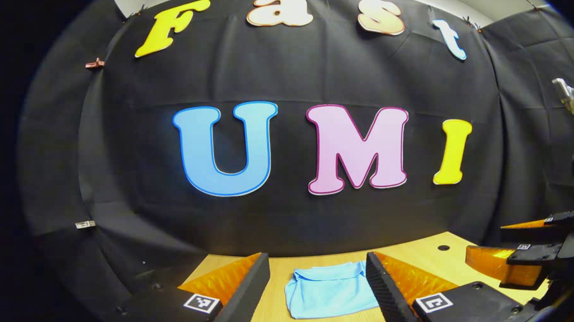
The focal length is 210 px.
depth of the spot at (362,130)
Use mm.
578 mm
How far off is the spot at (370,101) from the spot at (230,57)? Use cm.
49 cm
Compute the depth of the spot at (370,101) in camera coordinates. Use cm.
58 cm
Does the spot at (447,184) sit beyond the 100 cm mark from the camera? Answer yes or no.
No
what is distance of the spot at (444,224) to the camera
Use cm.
64 cm
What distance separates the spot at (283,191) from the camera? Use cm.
62 cm
